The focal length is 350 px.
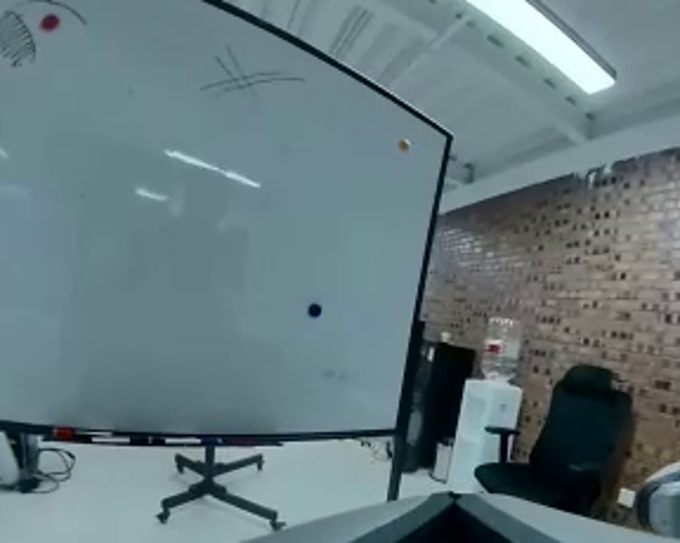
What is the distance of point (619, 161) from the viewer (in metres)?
1.86

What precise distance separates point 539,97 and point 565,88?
23.8cm

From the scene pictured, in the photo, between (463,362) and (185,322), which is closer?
(185,322)

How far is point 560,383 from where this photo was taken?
1.77 m

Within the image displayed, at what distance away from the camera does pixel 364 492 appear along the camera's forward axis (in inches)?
82.49

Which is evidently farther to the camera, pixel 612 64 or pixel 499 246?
pixel 499 246

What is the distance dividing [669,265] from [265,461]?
9.571 ft

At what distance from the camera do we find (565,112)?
7.026ft

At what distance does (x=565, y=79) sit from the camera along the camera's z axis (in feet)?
6.47

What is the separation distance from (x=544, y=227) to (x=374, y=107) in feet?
6.75

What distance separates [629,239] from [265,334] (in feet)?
6.86

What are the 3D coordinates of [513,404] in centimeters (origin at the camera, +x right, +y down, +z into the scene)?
(112.5, 89.2, 206.2)

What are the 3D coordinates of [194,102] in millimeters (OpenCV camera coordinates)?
(-300, -335, 719)

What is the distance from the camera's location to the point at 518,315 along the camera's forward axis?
242.0 centimetres

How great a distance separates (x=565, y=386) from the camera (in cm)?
172.7

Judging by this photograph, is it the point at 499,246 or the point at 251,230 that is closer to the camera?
the point at 251,230

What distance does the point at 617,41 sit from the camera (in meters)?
1.49

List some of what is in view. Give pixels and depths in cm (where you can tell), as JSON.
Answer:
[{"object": "red magnet", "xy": [50, 20]}, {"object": "orange magnet", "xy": [402, 145], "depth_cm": 94.8}]
